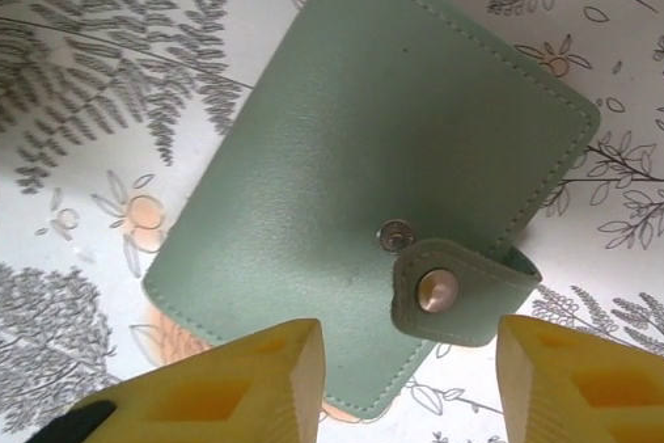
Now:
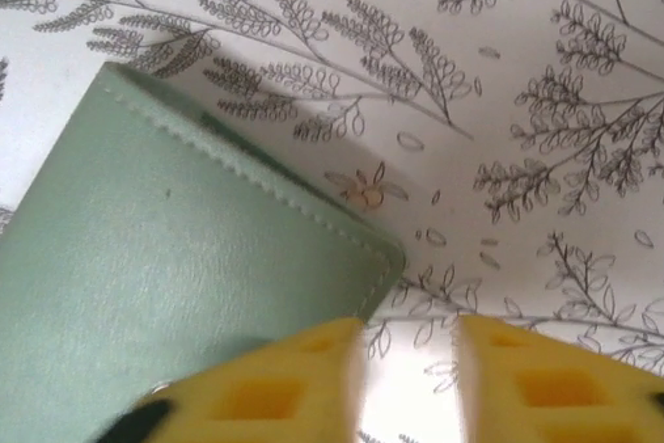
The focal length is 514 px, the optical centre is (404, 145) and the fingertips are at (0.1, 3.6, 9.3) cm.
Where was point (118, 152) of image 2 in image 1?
[362, 13]
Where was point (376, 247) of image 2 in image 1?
[579, 106]
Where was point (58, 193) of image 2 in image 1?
[305, 52]
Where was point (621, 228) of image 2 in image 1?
out of view
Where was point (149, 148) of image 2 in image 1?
[390, 10]
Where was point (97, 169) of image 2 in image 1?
[339, 28]
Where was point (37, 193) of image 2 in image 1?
[285, 52]
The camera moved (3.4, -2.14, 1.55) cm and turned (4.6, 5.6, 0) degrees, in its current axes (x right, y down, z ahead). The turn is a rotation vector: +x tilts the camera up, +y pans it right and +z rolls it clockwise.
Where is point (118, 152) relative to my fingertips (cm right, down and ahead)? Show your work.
Match in image 1: (362, 13)
Lens distortion: small
With the camera's turn undone = (362, 13) rotated by (-4.6, -5.6, 0) degrees = (312, 55)
Shift in x = 312 - 118 = 194 px
Pixels from centre = 312 - 404 = -92 px
Depth = (focal length * move right - pixels from centre * move ahead) / shift = (514 * 3.4 - (-92) * 1.55) / 194 = (1747.6 - (-142.6)) / 194 = 1890.2 / 194 = 9.7 cm
Right of the camera = (x - centre x) * depth / focal length = (118 - 404) * 9.7 / 514 = -5.4 cm
Down from the camera = (y - centre y) * depth / focal length = (152 - 145) * 9.7 / 514 = 0.1 cm
Offset = (right, down, depth) - fingertips = (-5.4, 0.1, 9.7) - (0.1, 3.6, 9.3) = (-5.5, -3.5, 0.4) cm
Between the fingers? no
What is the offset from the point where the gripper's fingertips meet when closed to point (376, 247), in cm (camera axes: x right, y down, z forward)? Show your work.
Match in image 1: (579, 106)
Lens distortion: small
With the camera's turn undone = (579, 106) rotated by (-4.6, -5.6, 0) degrees = (524, 148)
Shift in x = 524 - 376 = 148 px
Pixels from centre = 524 - 404 = 120 px
Depth = (focal length * move right - pixels from centre * move ahead) / shift = (514 * 3.4 - 120 * 1.55) / 148 = (1747.6 - 186) / 148 = 1561.6 / 148 = 10.6 cm
Right of the camera = (x - centre x) * depth / focal length = (376 - 404) * 10.6 / 514 = -0.6 cm
Down from the camera = (y - centre y) * depth / focal length = (247 - 145) * 10.6 / 514 = 2.1 cm
Offset = (right, down, depth) - fingertips = (-0.6, 2.1, 10.6) - (0.1, 3.6, 9.3) = (-0.7, -1.5, 1.3) cm
Between the fingers? no
